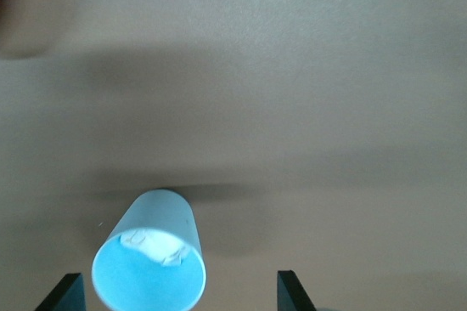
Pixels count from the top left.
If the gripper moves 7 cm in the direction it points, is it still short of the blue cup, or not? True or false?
True
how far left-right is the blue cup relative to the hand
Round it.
Measured left/right from the fingertips, the blue cup sits 3 cm to the left.
